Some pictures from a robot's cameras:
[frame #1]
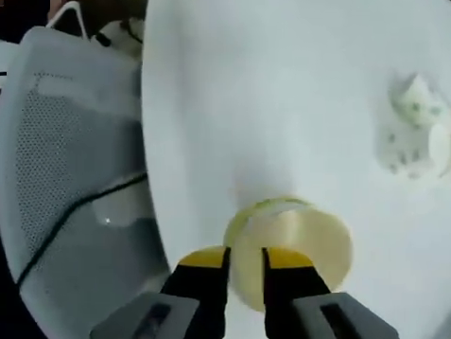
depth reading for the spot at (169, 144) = 21.4 centimeters
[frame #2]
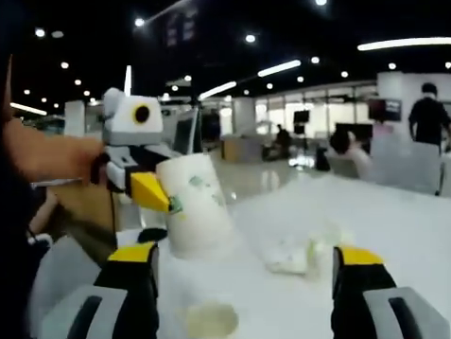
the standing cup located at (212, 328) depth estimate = 19.3 centimeters
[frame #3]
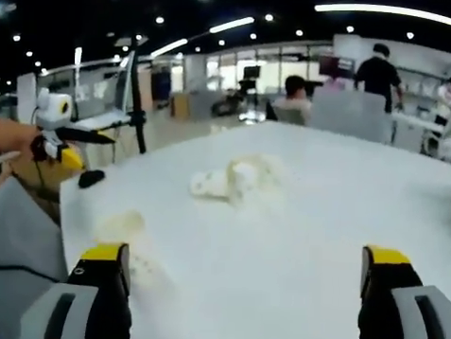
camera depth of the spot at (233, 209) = 40.4 centimeters
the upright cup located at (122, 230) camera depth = 22.3 centimeters
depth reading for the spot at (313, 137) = 90.7 centimeters
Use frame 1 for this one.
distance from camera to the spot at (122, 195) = 21.7 centimeters
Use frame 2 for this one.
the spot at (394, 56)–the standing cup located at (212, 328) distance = 527.0 centimeters
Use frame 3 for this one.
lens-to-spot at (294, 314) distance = 18.6 centimeters
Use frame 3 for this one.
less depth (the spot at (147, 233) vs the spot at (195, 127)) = the spot at (147, 233)
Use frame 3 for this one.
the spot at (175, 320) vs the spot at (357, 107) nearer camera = the spot at (175, 320)
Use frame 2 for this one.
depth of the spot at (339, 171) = 177.0 centimeters
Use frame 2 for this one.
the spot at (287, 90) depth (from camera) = 535.8 centimeters
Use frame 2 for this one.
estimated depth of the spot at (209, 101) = 611.2 centimeters
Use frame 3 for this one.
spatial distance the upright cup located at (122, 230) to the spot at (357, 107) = 114.3 centimeters
